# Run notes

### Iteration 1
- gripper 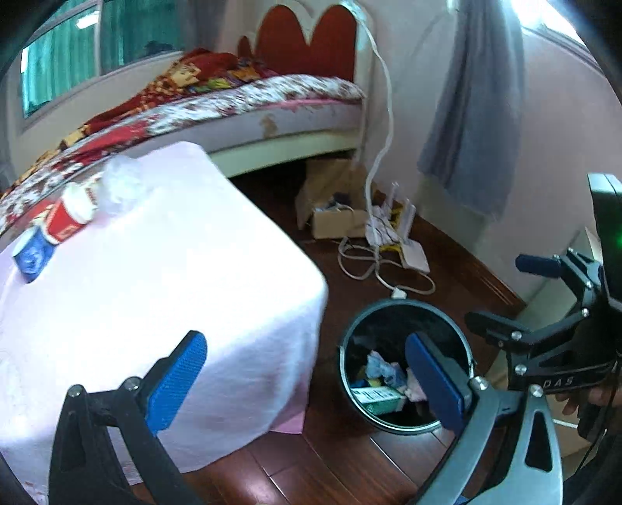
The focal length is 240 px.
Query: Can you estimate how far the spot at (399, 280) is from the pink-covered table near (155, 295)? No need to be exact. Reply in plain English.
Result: The distance separating the pink-covered table near (155, 295) and the spot at (399, 280) is roughly 29 inches.
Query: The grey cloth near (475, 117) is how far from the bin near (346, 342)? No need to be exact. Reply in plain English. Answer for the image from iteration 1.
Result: The distance of the bin near (346, 342) from the grey cloth near (475, 117) is about 24 inches.
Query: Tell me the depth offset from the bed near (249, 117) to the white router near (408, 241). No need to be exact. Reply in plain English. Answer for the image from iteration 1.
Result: The white router near (408, 241) sits deeper in the scene than the bed near (249, 117), by 9 inches.

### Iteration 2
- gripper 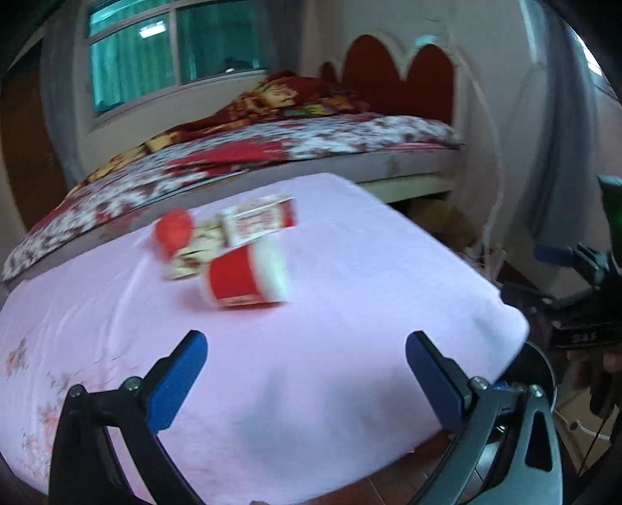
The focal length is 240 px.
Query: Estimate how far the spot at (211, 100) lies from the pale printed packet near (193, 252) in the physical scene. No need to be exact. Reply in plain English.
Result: Between the pale printed packet near (193, 252) and the spot at (211, 100), the distance is 73 inches.
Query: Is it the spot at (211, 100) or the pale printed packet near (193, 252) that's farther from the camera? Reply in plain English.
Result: As for the spot at (211, 100) and the pale printed packet near (193, 252), the farther away is the spot at (211, 100).
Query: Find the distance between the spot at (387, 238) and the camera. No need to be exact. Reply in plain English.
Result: The distance between the lens and the spot at (387, 238) is 13 inches.
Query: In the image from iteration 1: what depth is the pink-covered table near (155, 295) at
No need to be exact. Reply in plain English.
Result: The camera is separated from the pink-covered table near (155, 295) by 6 inches.
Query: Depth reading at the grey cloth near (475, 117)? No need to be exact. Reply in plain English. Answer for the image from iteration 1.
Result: From where the picture was taken, the grey cloth near (475, 117) is about 16 inches away.
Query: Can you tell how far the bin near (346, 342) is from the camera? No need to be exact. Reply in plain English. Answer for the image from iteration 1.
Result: The bin near (346, 342) appears at a camera distance of 14 inches.
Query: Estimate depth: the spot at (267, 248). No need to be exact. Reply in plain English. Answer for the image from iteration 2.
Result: The spot at (267, 248) lies at roughly 9 inches from the camera.
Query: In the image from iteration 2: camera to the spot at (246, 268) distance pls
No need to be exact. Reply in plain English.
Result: From the lens, the spot at (246, 268) is about 9 inches away.
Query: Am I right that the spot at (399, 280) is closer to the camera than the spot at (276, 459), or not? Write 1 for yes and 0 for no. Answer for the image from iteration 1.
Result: 0
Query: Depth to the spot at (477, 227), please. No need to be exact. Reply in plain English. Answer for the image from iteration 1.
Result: The spot at (477, 227) has a depth from the camera of 27 inches.
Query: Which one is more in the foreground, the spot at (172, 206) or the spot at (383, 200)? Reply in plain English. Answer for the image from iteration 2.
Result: Looking at the spot at (172, 206) and the spot at (383, 200), the camera sits closer to the spot at (172, 206).
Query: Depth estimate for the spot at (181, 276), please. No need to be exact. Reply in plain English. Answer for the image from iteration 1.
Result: The estimated depth of the spot at (181, 276) from the camera is 7 inches.
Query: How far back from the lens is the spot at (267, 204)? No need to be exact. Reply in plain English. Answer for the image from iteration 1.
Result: The spot at (267, 204) has a depth from the camera of 42 inches.
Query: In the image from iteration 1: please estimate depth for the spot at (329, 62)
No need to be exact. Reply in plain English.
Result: The camera depth at the spot at (329, 62) is 31 inches.
